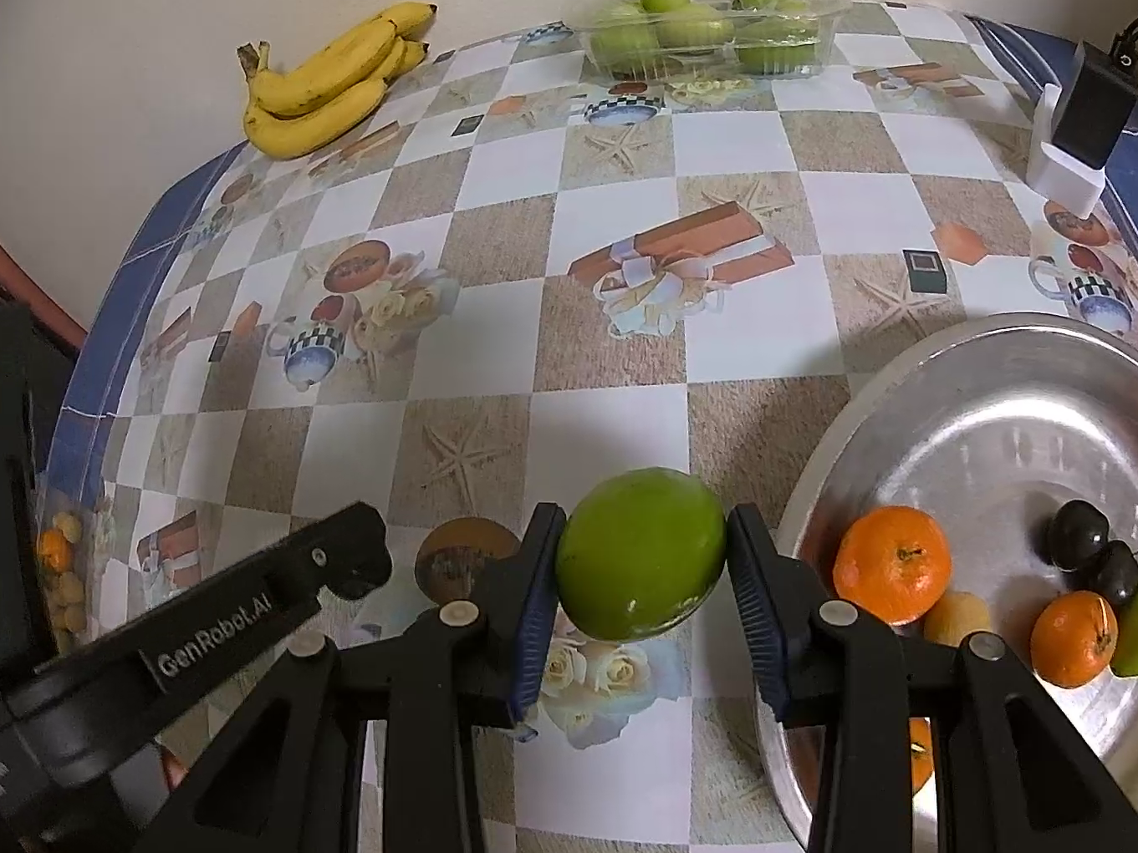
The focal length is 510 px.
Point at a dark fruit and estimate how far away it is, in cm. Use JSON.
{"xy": [1069, 534], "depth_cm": 13.9}
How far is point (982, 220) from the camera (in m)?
0.22
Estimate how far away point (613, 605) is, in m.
0.09
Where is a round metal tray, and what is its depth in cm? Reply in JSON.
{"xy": [1008, 417], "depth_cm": 17.6}
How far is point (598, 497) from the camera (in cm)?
11.0
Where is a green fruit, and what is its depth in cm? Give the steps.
Location: (641, 549)
Edge pixels: (556, 560), (724, 548)
Apparent size = sqrt((724 - 556)**2 + (560 - 548)**2) = 168 px
Real size ~ 3.5 cm
Distance = focal length * real size / apparent size = 510 * 3.5 / 168 = 10.6 cm
